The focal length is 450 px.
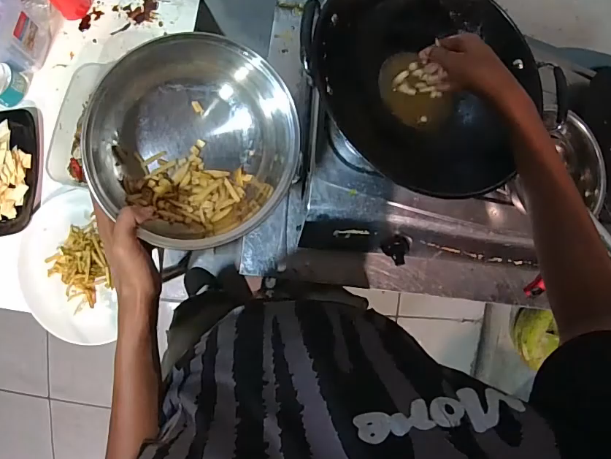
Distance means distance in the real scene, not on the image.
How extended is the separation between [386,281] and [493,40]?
41.5 cm

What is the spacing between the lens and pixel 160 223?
0.50 m

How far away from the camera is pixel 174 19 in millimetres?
711

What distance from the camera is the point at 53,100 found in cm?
68.8

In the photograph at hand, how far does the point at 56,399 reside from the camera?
1.35m

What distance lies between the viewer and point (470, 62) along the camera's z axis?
0.43 m

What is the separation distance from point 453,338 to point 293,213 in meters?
1.10

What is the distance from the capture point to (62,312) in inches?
25.90

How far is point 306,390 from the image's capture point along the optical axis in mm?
295

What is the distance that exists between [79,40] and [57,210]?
0.32 meters

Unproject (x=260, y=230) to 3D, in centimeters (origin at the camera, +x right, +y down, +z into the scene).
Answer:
(-7.1, 0.1, 70.6)

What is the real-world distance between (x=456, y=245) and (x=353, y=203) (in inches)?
7.07

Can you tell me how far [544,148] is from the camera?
1.251ft

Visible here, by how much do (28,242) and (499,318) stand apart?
1.43 metres

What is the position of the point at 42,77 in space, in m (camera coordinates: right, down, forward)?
(-0.467, -0.291, 0.684)

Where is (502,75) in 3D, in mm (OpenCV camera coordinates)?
(205, -162, 416)

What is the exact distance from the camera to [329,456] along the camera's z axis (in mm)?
231
